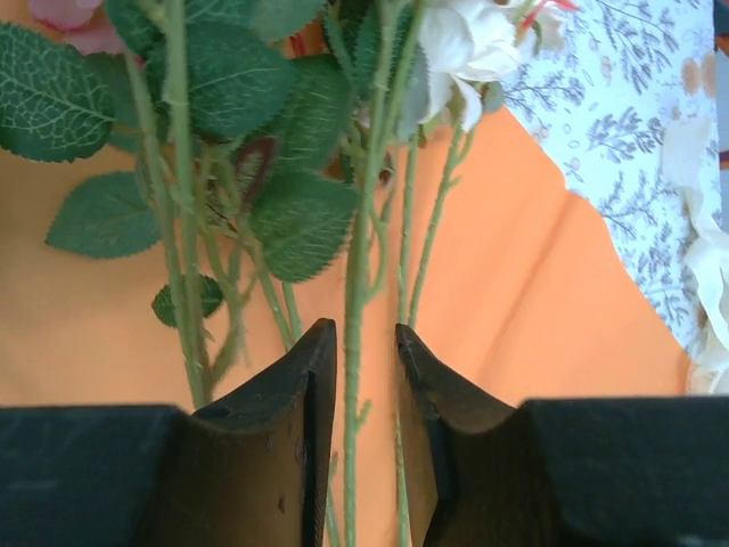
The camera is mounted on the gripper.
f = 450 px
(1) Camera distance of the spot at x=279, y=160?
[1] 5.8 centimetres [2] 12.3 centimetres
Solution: 2
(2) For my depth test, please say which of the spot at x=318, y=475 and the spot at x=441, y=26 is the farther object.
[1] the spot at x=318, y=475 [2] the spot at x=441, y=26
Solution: 2
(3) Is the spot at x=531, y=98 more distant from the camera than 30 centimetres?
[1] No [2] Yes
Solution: 1
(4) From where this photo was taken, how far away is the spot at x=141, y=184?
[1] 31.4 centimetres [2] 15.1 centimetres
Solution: 2
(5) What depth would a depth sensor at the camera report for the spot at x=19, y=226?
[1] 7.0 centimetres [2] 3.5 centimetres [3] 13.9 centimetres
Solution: 3
